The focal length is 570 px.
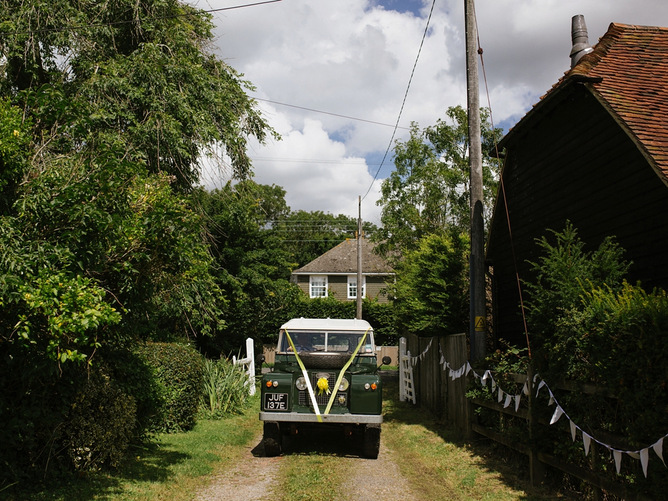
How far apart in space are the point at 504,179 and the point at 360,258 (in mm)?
14641

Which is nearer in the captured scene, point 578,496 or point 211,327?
point 578,496

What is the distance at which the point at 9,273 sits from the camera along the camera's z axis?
4.14m

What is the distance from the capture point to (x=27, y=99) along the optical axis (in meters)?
5.81

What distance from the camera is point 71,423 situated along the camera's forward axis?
245 inches

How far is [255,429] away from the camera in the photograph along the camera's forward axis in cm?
1137

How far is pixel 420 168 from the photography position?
24.4m

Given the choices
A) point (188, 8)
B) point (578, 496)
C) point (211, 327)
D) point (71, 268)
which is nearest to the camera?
point (71, 268)

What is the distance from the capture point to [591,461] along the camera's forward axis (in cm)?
588

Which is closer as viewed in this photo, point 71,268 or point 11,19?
point 71,268

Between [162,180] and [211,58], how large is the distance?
320 inches

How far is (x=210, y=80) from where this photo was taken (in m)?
13.5

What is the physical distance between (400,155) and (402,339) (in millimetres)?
9893

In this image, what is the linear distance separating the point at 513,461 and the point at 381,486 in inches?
88.6

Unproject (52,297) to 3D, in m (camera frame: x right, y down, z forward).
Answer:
(-2.11, 0.35, 4.20)

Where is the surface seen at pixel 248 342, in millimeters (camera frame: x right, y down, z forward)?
(-2396, 2577, 15725)

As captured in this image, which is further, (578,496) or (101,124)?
(101,124)

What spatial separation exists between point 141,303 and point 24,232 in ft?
5.85

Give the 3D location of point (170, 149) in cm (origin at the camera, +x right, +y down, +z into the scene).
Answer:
(-352, -216, 1210)

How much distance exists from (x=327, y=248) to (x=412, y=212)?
42484 mm

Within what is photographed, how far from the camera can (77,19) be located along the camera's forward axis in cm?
1226

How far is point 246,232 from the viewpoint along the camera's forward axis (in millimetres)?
20467

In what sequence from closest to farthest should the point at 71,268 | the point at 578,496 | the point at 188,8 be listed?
the point at 71,268 < the point at 578,496 < the point at 188,8
